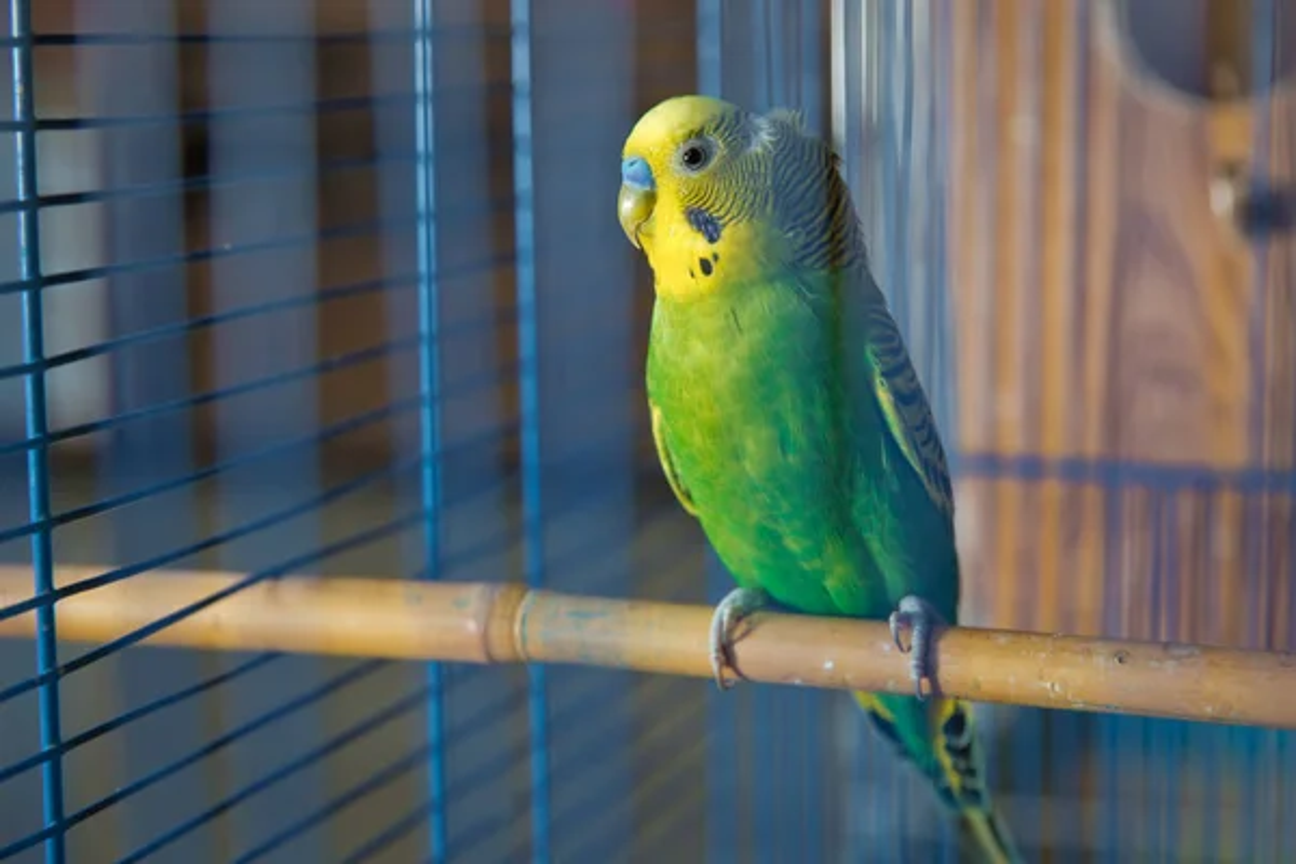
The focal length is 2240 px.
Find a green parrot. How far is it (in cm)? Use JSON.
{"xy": [800, 407], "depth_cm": 35.0}
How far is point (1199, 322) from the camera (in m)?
0.458
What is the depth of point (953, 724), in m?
0.376
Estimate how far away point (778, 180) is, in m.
0.331
